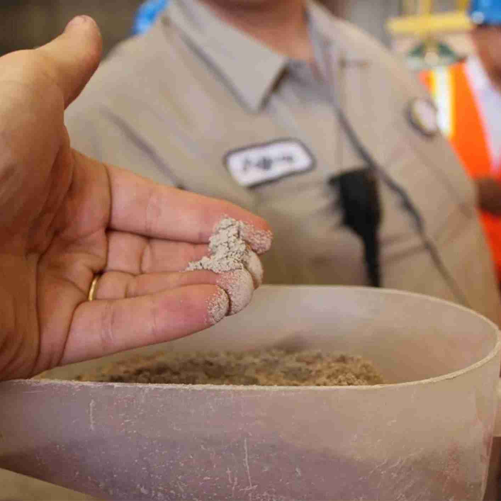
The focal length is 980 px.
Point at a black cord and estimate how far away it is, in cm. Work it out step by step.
Position in the image: (405, 203)
Endpoints: (336, 106), (468, 305)
Apparent size = √((468 − 336)² + (305 − 106)²) = 239 px
Physical size ≈ 28.0 cm
Depth = focal length × physical size / apparent size = 980 × 28.0 / 239 = 114.8 cm
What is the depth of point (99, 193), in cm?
79.2
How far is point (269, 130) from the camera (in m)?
1.098
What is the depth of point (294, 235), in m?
1.084
